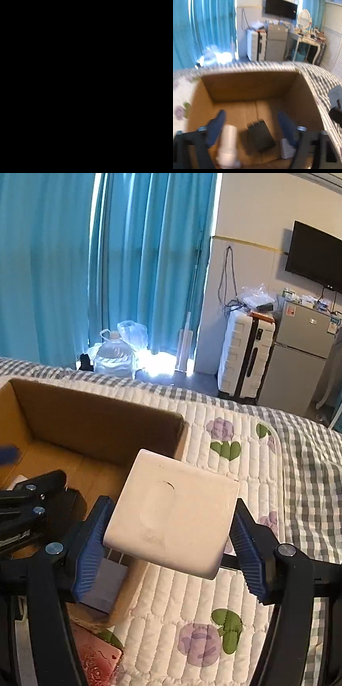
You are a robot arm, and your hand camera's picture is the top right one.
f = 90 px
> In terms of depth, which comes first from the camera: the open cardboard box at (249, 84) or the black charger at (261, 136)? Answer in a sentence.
Out of the open cardboard box at (249, 84) and the black charger at (261, 136), closest to the camera is the black charger.
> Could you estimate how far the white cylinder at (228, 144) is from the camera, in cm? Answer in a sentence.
The white cylinder at (228, 144) has a depth from the camera of 13.7 centimetres.
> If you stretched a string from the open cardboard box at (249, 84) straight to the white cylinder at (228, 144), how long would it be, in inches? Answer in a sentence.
Taking depth into account, the open cardboard box at (249, 84) and the white cylinder at (228, 144) are 5.4 inches apart.
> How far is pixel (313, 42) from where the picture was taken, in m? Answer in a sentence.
Along the camera's viewing axis, pixel (313, 42) is 1.482 metres out.
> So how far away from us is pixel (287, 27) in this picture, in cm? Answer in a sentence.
Along the camera's viewing axis, pixel (287, 27) is 132.7 centimetres out.
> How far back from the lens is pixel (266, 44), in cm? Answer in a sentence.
The z-distance from the camera to pixel (266, 44) is 148.8 centimetres.
